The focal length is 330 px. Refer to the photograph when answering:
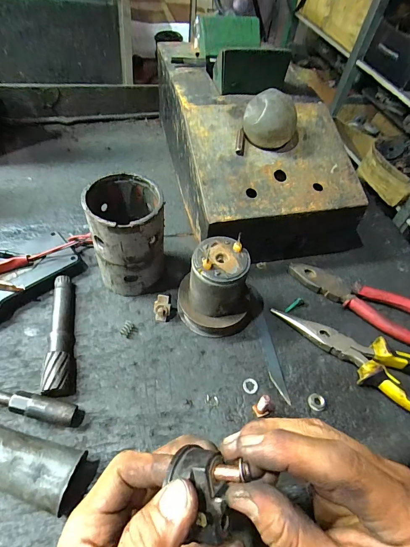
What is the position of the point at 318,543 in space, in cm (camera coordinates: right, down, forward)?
(5.5, 13.0, 15.7)

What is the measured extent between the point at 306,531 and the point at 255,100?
1.203 ft

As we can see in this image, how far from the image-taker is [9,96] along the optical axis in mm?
497

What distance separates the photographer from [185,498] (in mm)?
160

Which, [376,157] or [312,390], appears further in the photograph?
[376,157]

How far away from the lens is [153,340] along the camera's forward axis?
1.044 ft

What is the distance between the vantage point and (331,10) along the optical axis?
1524 millimetres

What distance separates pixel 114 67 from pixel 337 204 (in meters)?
0.453

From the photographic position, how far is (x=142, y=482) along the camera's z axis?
0.191 metres

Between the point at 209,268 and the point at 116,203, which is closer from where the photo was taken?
the point at 209,268

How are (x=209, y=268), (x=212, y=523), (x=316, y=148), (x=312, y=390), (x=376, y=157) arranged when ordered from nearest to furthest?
(x=212, y=523) < (x=209, y=268) < (x=312, y=390) < (x=316, y=148) < (x=376, y=157)

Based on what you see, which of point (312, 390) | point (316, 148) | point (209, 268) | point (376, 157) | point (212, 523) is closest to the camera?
point (212, 523)

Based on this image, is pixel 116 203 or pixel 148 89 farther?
pixel 148 89

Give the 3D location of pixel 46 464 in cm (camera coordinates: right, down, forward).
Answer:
(-11.1, 13.4, 22.8)

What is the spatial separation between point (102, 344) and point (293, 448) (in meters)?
0.211

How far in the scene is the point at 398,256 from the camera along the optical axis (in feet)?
1.386

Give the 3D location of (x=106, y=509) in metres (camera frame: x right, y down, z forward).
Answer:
(-0.057, 0.136, 0.187)

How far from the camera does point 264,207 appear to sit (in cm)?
33.2

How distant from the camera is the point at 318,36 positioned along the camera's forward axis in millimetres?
1729

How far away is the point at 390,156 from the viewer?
1240 millimetres

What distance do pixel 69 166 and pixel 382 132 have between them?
5.315 feet

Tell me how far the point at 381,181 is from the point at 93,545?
4.636 ft

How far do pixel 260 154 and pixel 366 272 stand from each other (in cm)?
19.3
